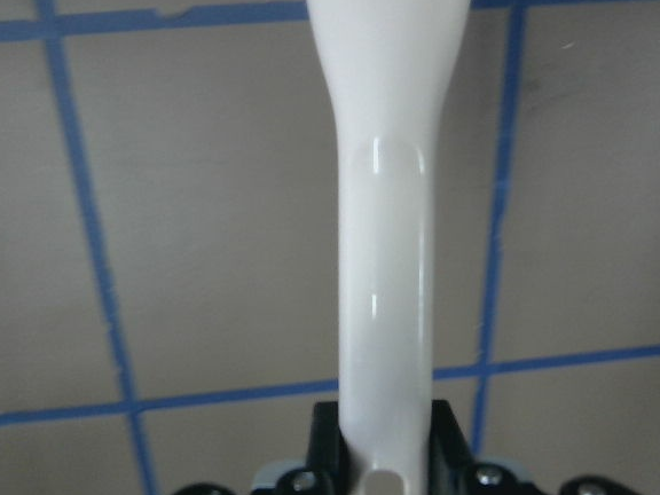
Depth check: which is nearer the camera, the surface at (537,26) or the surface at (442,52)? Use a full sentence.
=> Between the surface at (537,26) and the surface at (442,52), the one closer to the camera is the surface at (442,52).
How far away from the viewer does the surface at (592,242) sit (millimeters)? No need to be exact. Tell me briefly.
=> The surface at (592,242) is at a depth of 345 millimetres.
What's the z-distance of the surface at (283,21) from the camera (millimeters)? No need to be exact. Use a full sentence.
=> The camera sees the surface at (283,21) at a depth of 279 millimetres.
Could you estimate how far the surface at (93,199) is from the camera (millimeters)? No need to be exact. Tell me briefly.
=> The depth of the surface at (93,199) is 311 millimetres.
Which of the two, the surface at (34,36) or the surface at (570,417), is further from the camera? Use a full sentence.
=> For the surface at (34,36) versus the surface at (570,417), the deeper object is the surface at (570,417).
